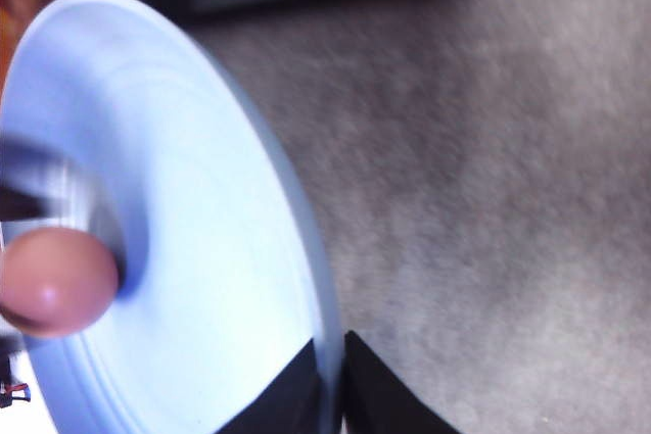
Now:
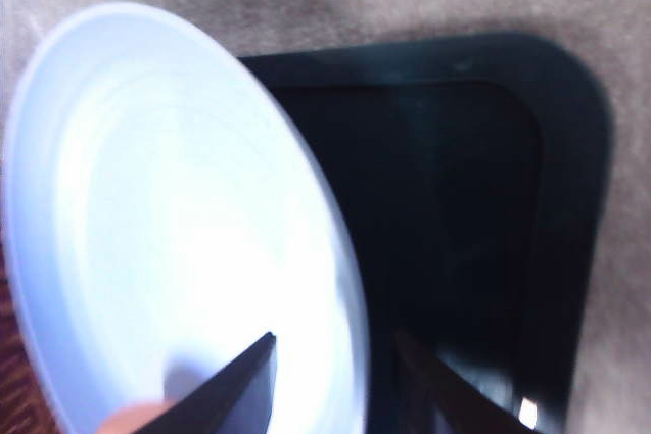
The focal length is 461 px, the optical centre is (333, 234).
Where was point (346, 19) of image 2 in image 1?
out of view
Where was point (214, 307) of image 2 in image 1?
out of view
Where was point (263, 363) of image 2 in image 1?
on the gripper
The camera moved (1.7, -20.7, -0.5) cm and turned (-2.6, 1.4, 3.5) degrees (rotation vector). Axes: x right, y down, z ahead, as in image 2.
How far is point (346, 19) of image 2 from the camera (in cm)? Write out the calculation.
Match in image 1: out of view, so can't triangulate
Depth by eye ≈ 12.8 cm
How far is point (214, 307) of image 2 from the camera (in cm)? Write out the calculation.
Match in image 1: out of view, so can't triangulate
Depth by eye ≈ 17.8 cm
